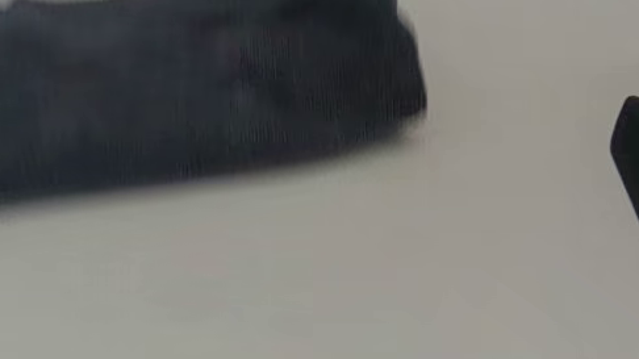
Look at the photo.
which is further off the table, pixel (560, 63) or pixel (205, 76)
pixel (205, 76)
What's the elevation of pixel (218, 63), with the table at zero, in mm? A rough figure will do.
23 mm
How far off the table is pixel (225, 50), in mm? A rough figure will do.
24 mm
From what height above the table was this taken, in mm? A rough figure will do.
226 mm
